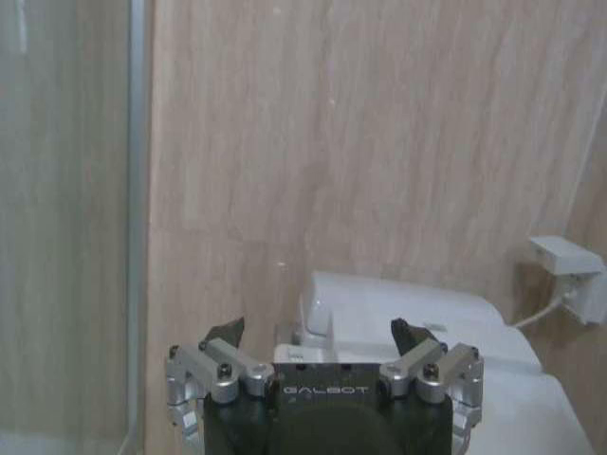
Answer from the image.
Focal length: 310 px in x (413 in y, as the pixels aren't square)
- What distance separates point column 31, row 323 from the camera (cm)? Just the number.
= 71.0
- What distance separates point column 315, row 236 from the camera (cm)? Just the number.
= 76.0
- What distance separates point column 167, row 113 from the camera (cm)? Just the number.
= 67.8
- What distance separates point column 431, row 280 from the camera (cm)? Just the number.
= 81.9
